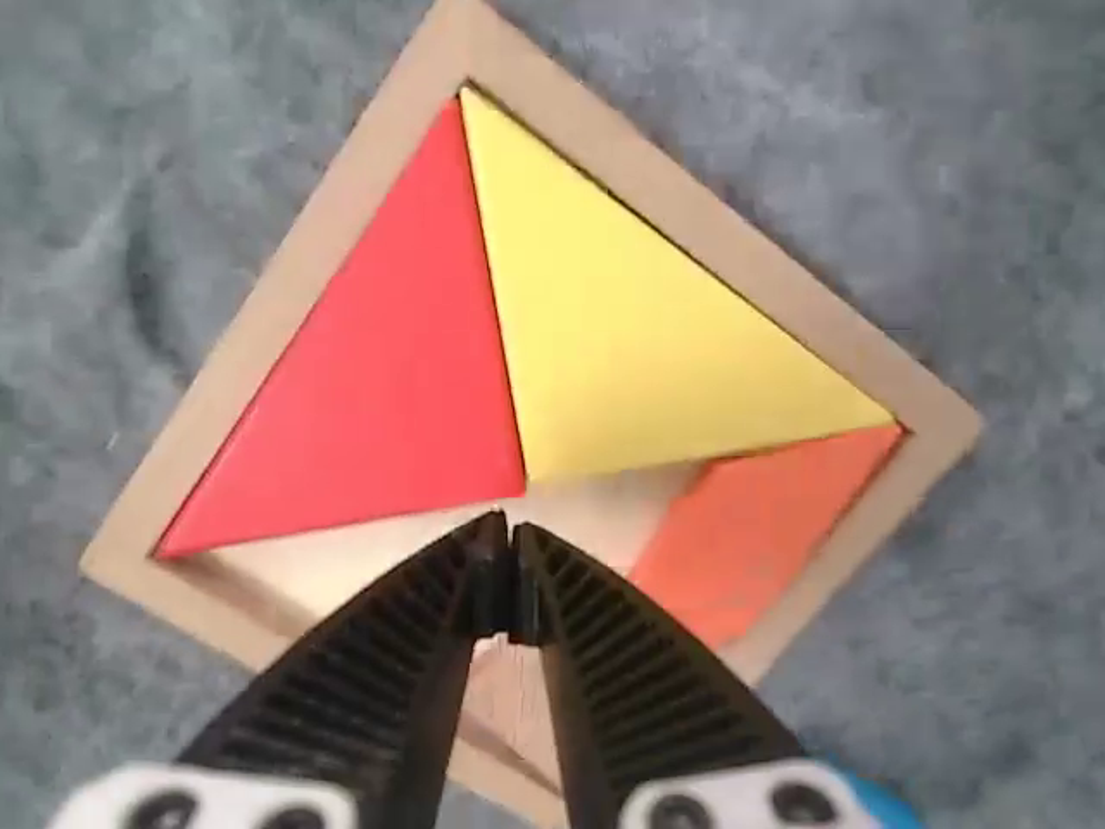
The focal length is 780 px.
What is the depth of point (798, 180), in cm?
14.0
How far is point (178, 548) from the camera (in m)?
0.14
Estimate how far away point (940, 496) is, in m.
0.16
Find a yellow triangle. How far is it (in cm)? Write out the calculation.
Pixel: (643, 363)
Edges: (523, 452), (681, 251)
Apparent span = √((681 - 523)² + (452 - 251)²) = 256 px
Physical span ≈ 4.5 cm
Depth = focal length × physical span / apparent span = 780 × 4.5 / 256 = 13.7 cm
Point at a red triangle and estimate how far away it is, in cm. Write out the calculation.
Pixel: (382, 415)
Edges: (303, 325), (522, 469)
Apparent span = √((522 - 303)² + (469 - 325)²) = 262 px
Physical span ≈ 4.5 cm
Depth = focal length × physical span / apparent span = 780 × 4.5 / 262 = 13.4 cm
